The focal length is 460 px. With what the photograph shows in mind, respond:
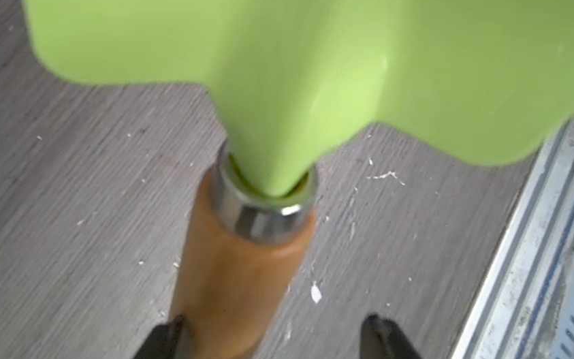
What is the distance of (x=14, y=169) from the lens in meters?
0.188

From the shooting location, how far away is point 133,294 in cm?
21.9

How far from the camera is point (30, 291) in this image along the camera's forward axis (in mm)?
197

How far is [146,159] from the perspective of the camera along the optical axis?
0.215m

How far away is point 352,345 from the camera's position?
0.945 feet

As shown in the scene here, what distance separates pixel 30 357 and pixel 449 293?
0.818 ft

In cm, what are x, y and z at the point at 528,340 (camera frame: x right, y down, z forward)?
(17.6, 10.6, 37.0)

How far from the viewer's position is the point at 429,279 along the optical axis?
317 mm

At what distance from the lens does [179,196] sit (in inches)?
8.87

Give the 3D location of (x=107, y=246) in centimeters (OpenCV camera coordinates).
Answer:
(-8.1, 2.7, 21.1)

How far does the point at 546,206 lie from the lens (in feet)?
1.231

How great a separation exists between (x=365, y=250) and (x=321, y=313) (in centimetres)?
4.3

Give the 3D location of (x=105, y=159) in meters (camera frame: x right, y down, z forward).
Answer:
(-0.082, -0.009, 0.205)

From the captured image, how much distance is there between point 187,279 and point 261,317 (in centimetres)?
1.6

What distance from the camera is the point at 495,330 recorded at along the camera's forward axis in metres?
0.353

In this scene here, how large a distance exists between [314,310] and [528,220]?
0.195 m

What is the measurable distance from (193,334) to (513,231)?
1.057 ft
